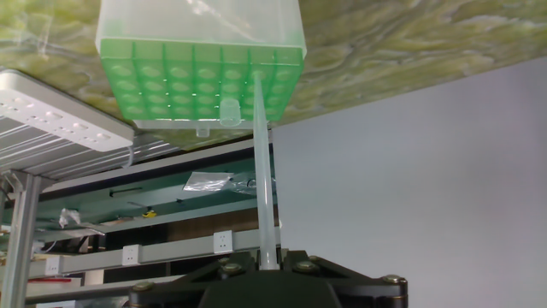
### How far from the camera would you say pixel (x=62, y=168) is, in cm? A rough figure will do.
77 cm from the camera.

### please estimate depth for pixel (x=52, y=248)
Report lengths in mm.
It's roughly 2265 mm from the lens.

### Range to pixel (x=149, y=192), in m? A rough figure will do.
Close to 1.35 m.

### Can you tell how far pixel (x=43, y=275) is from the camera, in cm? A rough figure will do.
I'd estimate 207 cm.

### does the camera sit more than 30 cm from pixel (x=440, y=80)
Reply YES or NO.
YES

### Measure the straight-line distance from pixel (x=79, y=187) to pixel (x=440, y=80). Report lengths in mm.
Around 1212 mm, point to point.

